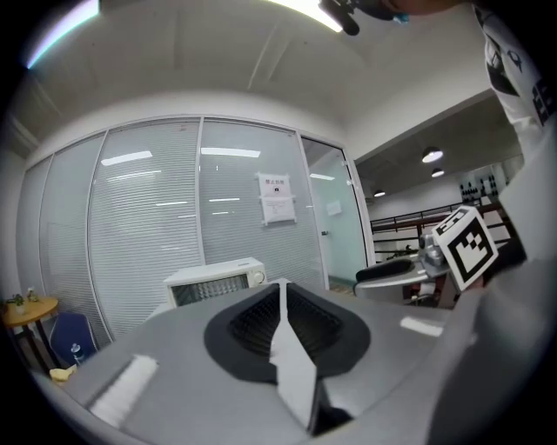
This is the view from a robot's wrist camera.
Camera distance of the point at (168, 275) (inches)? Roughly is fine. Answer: 29in
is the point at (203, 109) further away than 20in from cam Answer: yes
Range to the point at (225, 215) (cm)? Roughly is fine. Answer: 99cm
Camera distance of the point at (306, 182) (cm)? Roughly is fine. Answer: 138cm
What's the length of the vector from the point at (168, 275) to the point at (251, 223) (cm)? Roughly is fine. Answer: 76cm
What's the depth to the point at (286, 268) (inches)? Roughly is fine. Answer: 45in
